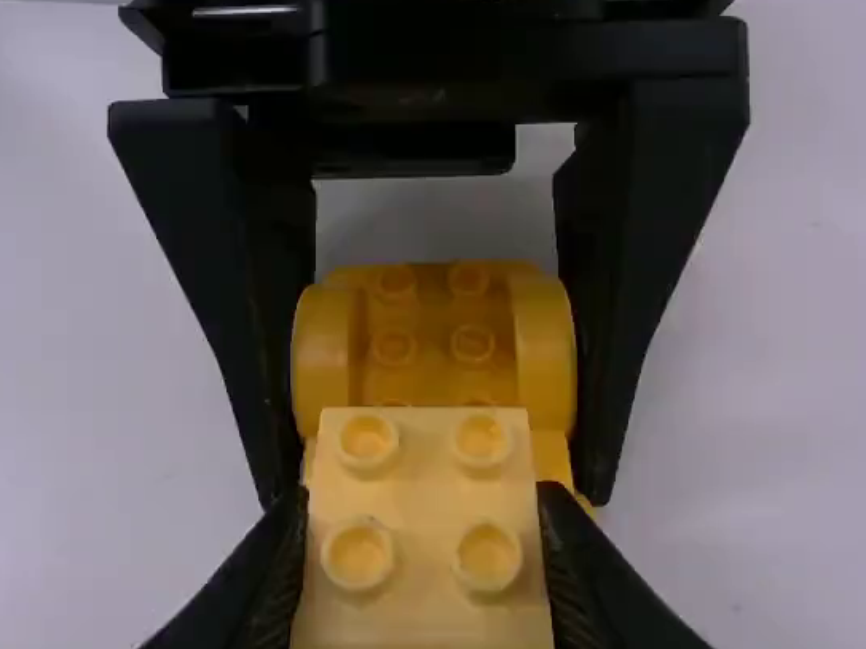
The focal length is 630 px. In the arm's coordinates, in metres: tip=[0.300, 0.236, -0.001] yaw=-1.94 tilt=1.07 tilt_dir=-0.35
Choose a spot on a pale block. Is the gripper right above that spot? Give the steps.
Pale block: at (421, 514)
Going straight down, the gripper lands at: (430, 520)
Gap right in the image ≈ 0.000 m
Gap up in the image ≈ -0.002 m
Image right, in the arm's axes = (cos(yaw), sin(yaw)) = (cos(-1.94), sin(-1.94)) = (-0.361, -0.933)
Image up, in the arm's axes = (-sin(yaw), cos(yaw)) = (0.933, -0.361)
Move = gap right * image right + gap up * image up = 0.000 * (-0.361, -0.933) + (-0.002) * (0.933, -0.361) = (-0.002, 0.001) m
Goal = tip + move = (0.300, 0.236) + (-0.002, 0.001) = (0.298, 0.237) m
Length of the move = sqrt((-0.002)^2 + 0.001^2) = 0.002 m
Lined up (within 0.02 m)? 0.002 < 0.02, so yes
